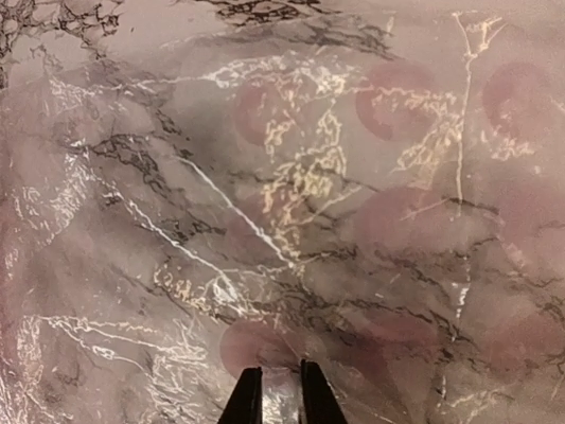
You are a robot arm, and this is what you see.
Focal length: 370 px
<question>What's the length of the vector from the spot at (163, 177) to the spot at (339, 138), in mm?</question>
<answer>Close to 63 millimetres.</answer>
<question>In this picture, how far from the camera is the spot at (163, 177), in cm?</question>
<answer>12.5 centimetres, roughly.</answer>
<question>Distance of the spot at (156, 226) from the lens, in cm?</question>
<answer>12.4 centimetres or so.</answer>
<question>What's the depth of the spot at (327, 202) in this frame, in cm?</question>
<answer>Around 10.9 centimetres.</answer>
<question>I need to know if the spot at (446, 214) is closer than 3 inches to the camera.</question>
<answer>Nope.</answer>
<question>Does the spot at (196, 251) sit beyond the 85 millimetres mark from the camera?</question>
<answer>Yep.</answer>
